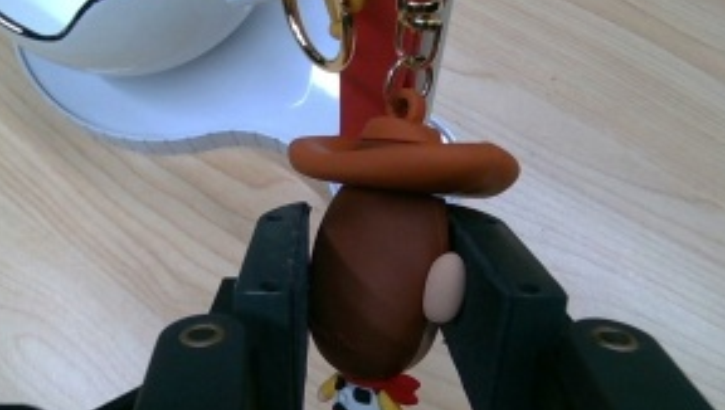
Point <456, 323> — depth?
~9.1cm
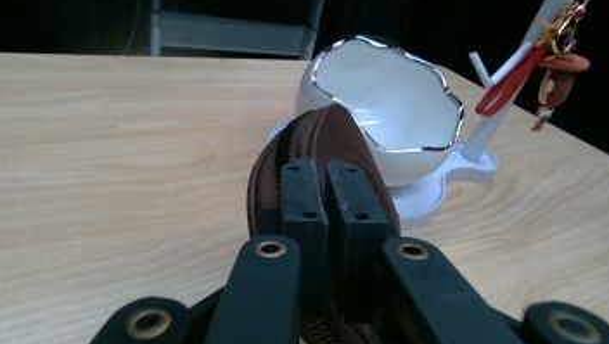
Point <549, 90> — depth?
~34.6cm
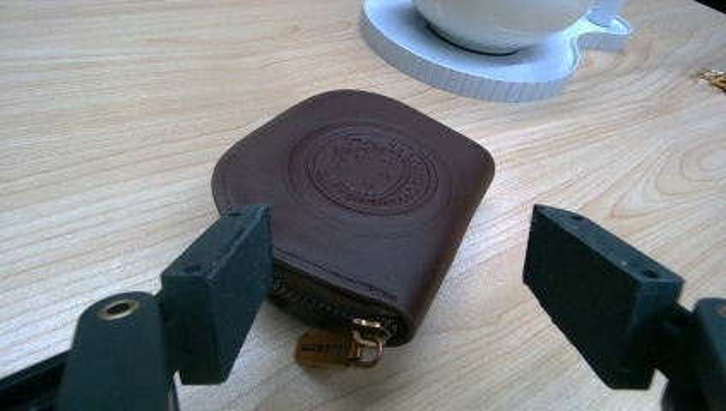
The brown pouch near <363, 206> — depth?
~12.6cm
